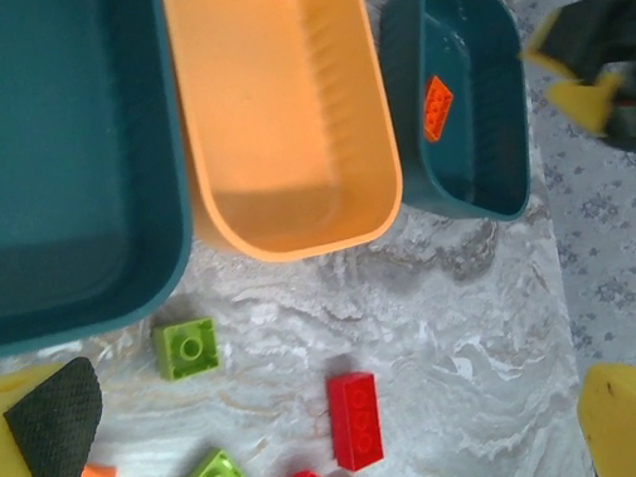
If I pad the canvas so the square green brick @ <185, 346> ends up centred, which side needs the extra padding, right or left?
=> left
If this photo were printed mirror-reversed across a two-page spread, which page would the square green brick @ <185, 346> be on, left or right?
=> right
